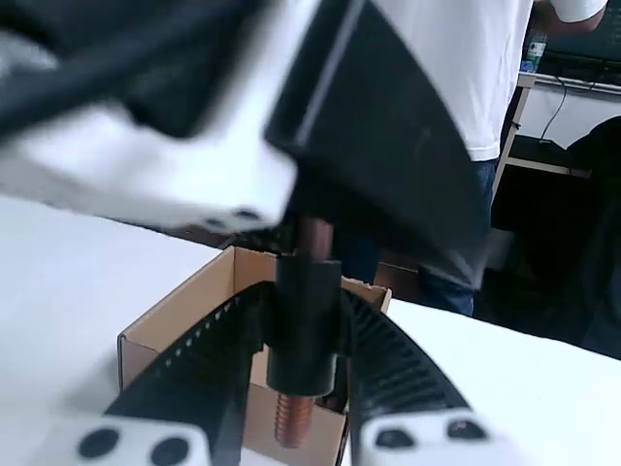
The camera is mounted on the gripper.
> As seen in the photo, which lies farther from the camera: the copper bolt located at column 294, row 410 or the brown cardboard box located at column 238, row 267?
The brown cardboard box is the more distant one.
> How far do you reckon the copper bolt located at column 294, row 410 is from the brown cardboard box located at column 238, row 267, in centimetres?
About 29.1 centimetres, straight-line.
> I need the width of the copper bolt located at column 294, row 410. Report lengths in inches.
About 0.4 inches.
